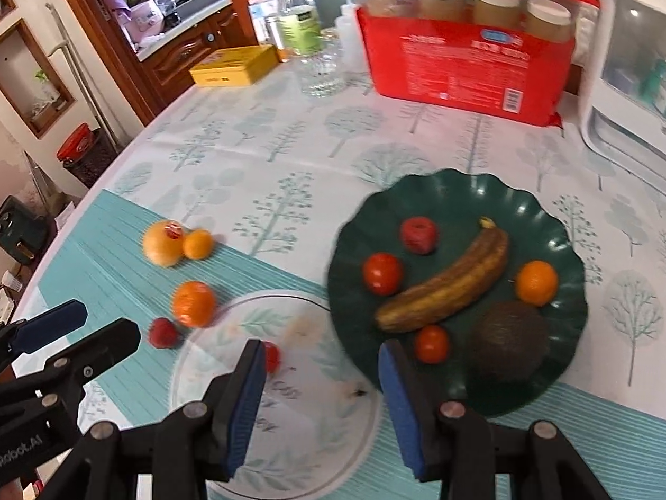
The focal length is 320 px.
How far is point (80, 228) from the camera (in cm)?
46.5
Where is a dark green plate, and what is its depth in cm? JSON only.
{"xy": [454, 198], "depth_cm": 31.0}
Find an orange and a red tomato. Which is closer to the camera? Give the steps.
Orange: pixel (537, 279), depth ~ 22.5 cm
Red tomato: pixel (381, 270), depth ~ 26.9 cm
Comparison: 22.5 < 26.9
Closer to the camera: orange
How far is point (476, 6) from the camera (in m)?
0.258
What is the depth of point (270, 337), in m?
0.293
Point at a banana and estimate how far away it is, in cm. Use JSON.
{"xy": [431, 301], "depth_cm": 23.8}
